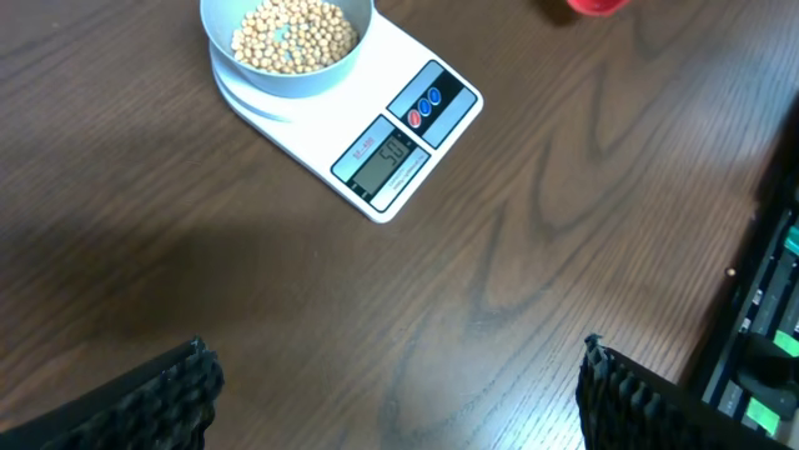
Q: how far are the fingertips from the white scale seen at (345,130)? No need to be exact. Reply in plain English. -> Close to 10 in.
Depth estimate for the display seen at (392,151), please. No need to be exact. Reply in plain English. -> Its depth is about 13 in.
